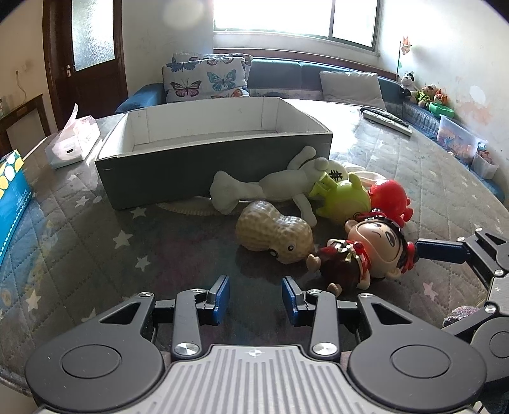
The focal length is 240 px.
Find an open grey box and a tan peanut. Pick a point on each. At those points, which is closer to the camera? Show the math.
Open grey box: pixel (178, 169), depth ~ 23.7 cm
Tan peanut: pixel (277, 236), depth ~ 19.4 cm
Comparison: 19.4 < 23.7
Closer: tan peanut
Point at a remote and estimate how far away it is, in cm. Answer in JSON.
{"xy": [386, 119], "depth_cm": 57.2}
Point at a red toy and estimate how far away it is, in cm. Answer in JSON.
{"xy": [390, 196], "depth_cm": 23.7}
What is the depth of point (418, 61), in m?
1.597
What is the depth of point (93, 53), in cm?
142.7
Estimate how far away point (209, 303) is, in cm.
10.8
